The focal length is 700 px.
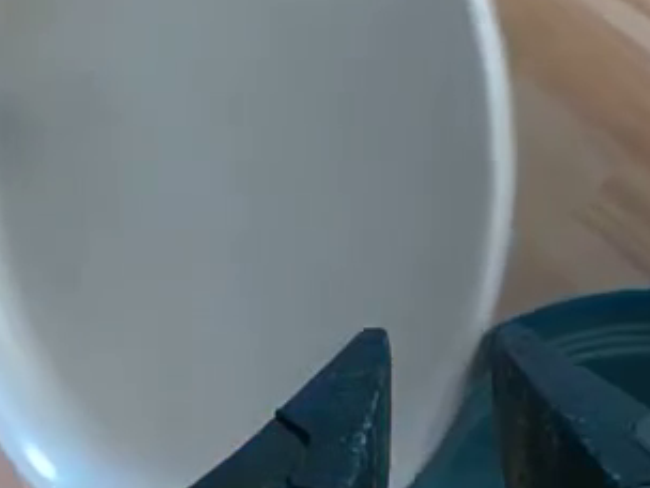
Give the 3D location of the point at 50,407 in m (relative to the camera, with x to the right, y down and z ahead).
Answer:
(-0.078, 0.047, 0.205)

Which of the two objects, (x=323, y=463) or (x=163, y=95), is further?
(x=163, y=95)

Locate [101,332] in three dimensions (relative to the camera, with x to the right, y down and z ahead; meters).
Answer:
(-0.063, 0.025, 0.203)

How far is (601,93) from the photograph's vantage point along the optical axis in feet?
0.792

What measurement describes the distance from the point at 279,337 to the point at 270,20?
7.7cm

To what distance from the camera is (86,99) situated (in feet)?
0.669

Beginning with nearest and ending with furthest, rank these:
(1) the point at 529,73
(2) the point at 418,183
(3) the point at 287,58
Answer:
(2) the point at 418,183 → (3) the point at 287,58 → (1) the point at 529,73

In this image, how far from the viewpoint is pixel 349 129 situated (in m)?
0.156

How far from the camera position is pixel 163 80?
0.190 m

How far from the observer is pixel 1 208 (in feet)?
0.722

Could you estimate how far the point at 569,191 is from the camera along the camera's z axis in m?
0.243

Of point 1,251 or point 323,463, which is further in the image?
point 1,251

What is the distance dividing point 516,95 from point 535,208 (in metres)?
0.043

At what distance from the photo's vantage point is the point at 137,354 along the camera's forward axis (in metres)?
0.197

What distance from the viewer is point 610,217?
9.36 inches

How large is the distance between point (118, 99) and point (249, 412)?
0.308 feet

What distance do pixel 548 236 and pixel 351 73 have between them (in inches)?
4.83

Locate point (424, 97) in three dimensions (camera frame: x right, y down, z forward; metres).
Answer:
(0.021, -0.030, 0.140)

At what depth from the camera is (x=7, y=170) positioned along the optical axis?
0.219 meters

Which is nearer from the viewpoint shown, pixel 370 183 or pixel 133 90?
pixel 370 183

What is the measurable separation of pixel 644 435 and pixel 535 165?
192mm

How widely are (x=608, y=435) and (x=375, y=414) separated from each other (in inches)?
0.96

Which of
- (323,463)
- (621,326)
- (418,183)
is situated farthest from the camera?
(621,326)
